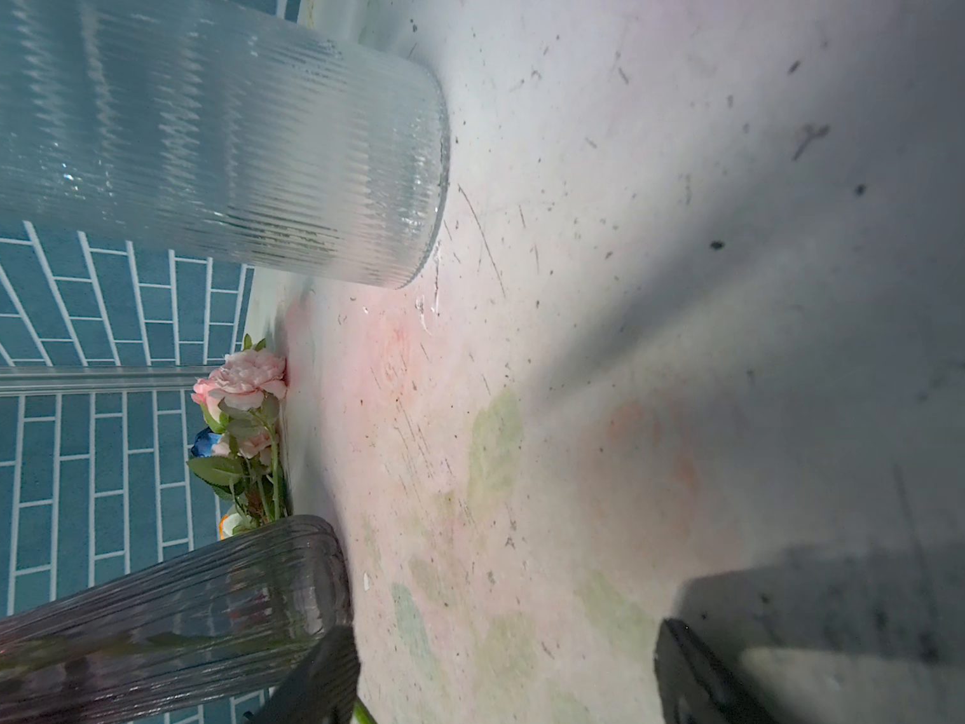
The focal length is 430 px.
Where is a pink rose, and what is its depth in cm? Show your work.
Position in the image: (250, 374)
Opposite edges: (232, 354), (247, 409)
Apparent size = √((247 - 232)² + (409 - 354)²) = 57 px
Actual size ≈ 5.4 cm
Distance = focal length × actual size / apparent size = 430 × 5.4 / 57 = 40.7 cm
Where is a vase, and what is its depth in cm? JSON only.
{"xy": [194, 631], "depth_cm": 26.5}
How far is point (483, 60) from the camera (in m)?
0.149
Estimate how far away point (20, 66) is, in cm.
11.7
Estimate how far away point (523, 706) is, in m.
0.147
